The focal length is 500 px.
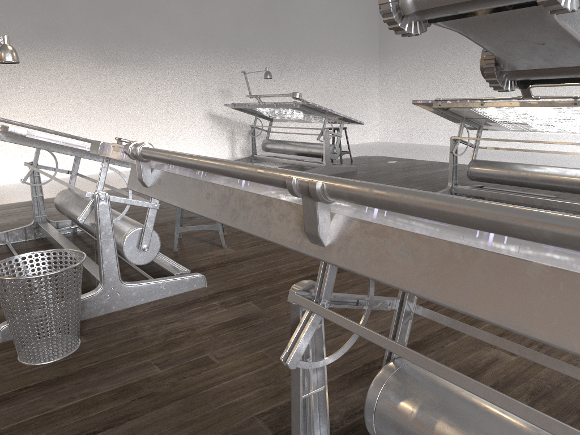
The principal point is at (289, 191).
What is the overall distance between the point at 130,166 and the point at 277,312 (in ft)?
3.25

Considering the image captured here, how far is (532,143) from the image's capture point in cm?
784

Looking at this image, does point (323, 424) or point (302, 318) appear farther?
point (323, 424)

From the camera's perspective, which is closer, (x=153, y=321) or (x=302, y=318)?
(x=302, y=318)

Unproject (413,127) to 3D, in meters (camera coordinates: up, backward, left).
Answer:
(1.24, -9.69, -2.39)

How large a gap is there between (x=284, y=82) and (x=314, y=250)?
870 cm

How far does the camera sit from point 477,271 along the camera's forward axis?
11.5 inches

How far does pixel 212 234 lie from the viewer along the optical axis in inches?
146

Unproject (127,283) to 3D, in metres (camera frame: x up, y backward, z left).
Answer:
(-0.45, -2.42, 0.79)

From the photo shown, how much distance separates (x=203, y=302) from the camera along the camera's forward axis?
8.12 ft

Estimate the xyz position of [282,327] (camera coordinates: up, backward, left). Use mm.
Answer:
(-589, -2175, 33)

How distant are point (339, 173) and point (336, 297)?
17.5 feet

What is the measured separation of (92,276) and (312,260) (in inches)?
49.0

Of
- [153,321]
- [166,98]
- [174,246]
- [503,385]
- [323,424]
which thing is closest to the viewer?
[323,424]

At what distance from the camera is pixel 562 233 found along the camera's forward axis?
232mm

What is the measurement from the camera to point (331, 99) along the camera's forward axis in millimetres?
9574

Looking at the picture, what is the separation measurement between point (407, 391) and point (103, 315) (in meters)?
1.71

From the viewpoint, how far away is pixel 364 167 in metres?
6.82

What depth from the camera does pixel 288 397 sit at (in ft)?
5.47

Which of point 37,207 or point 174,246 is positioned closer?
point 174,246

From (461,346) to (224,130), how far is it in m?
6.78

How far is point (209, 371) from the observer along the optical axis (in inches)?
72.4

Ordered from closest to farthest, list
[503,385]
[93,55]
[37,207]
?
[503,385], [37,207], [93,55]
